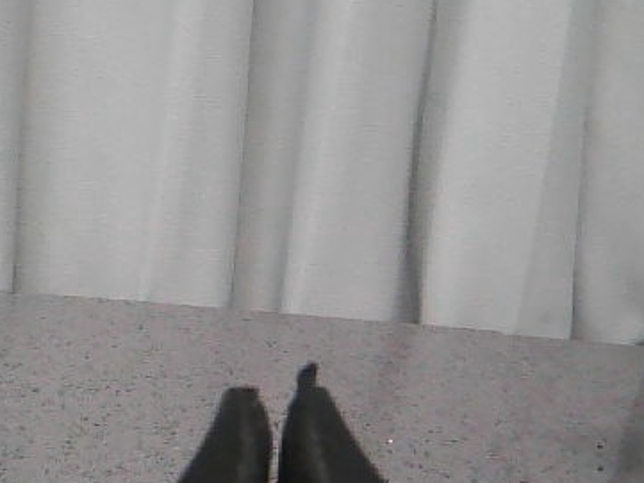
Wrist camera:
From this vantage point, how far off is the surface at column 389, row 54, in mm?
640mm.
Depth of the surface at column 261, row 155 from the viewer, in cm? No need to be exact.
67cm.
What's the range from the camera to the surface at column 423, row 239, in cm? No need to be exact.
71cm.
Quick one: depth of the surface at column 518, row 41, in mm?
655mm.
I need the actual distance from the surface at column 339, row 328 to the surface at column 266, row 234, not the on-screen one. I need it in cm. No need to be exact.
9cm.
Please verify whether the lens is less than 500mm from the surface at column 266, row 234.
No.
